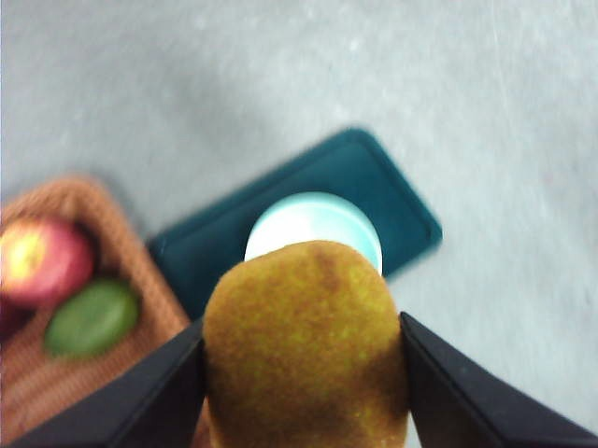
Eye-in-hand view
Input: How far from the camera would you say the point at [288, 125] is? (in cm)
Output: 46.8
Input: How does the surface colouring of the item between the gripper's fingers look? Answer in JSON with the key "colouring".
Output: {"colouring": "mottled, with golden-amber and dark brown patches"}
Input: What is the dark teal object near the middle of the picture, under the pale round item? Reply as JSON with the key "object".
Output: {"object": "rectangular tray"}
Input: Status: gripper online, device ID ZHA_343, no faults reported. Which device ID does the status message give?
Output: The device ID is ZHA_343.
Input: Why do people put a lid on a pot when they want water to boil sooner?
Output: The lid traps heat and steam, so the water warms up faster.
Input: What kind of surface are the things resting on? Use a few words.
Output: A plain grey surface
